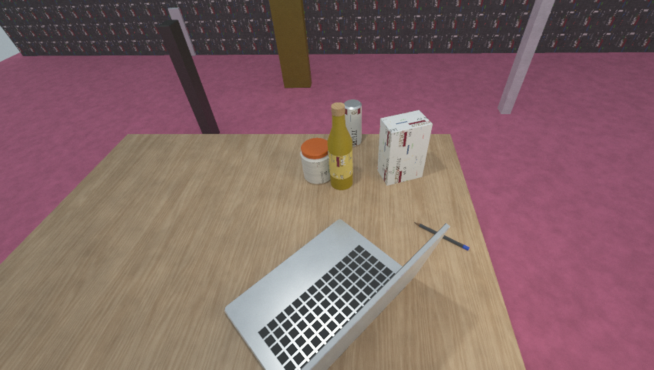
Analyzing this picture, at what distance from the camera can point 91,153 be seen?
2.151 metres

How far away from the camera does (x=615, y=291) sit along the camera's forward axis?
3.957ft

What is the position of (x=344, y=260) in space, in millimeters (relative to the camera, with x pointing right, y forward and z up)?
(36, 639, -157)

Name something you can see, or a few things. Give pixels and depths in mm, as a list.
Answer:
- can [354, 120]: 870 mm
- pencil [445, 237]: 668 mm
- box [403, 146]: 729 mm
- bottle [340, 149]: 713 mm

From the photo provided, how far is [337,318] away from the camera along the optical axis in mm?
553

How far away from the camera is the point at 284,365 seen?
50.5cm

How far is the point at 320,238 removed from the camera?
684mm

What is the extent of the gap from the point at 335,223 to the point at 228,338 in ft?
1.034

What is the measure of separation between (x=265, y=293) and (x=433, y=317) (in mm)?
318

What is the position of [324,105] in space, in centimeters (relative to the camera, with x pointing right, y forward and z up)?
(-2.1, 240.3, 62.0)

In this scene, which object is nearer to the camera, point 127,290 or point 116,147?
point 127,290

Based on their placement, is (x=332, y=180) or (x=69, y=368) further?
(x=332, y=180)

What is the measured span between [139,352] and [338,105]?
0.606m

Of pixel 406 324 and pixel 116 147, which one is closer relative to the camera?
pixel 406 324

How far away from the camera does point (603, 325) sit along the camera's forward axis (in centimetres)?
112.1

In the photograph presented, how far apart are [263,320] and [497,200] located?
4.737 ft

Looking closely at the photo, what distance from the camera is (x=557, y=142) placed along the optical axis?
188.8cm

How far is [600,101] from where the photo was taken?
2179 millimetres
